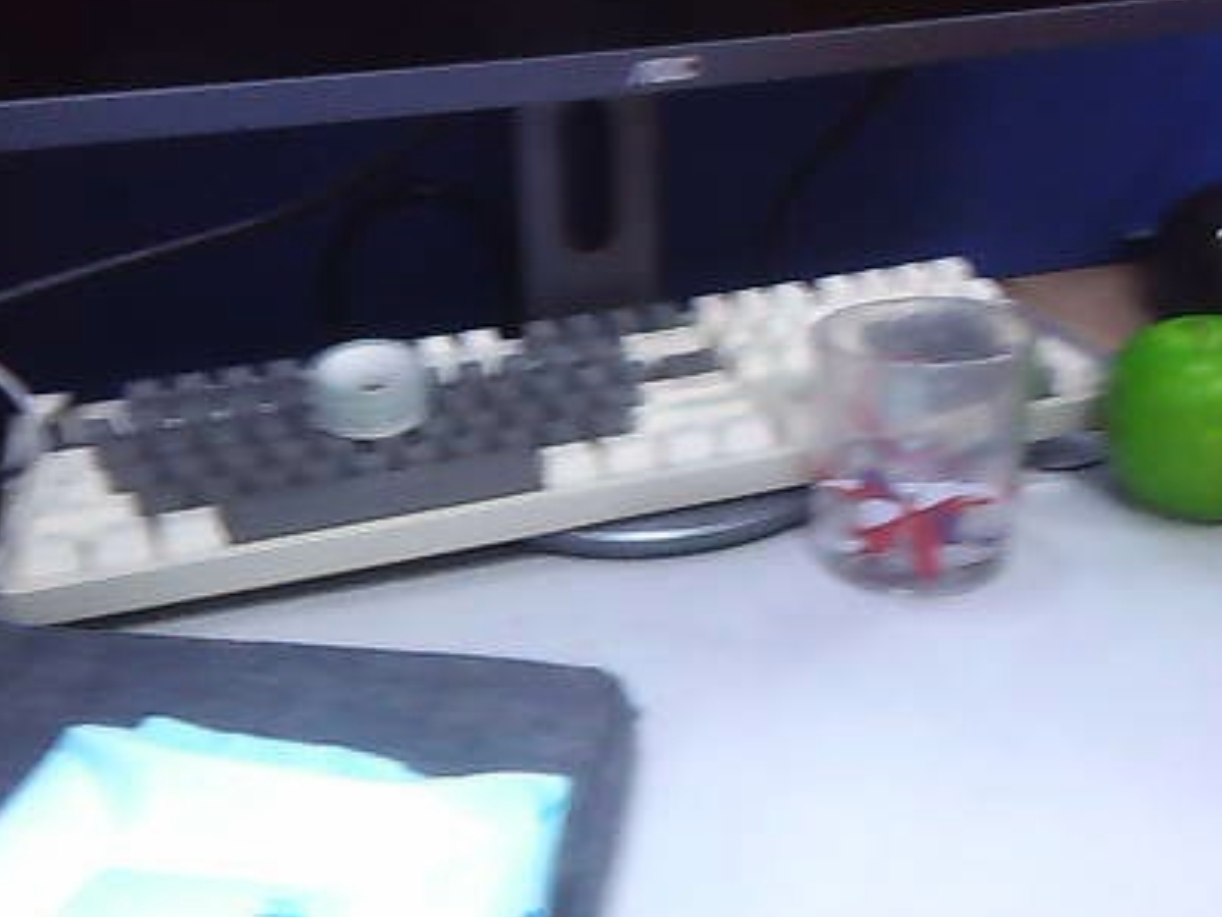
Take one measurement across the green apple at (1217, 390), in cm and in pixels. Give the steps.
Actual size ~ 7.9 cm
Edge pixels: (1217, 316), (1217, 518)
Size in pixels = 518 - 316 = 202 px
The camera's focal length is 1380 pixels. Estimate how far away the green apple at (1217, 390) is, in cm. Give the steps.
Distance from the camera = focal length * actual size / size in pixels = 1380 * 7.9 / 202 = 54.0 cm
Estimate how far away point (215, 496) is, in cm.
52.5
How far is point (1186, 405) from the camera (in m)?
0.526
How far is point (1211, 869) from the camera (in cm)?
36.7
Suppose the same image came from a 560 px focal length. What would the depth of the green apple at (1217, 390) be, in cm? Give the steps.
Distance from the camera = focal length * actual size / size in pixels = 560 * 7.9 / 202 = 21.9 cm
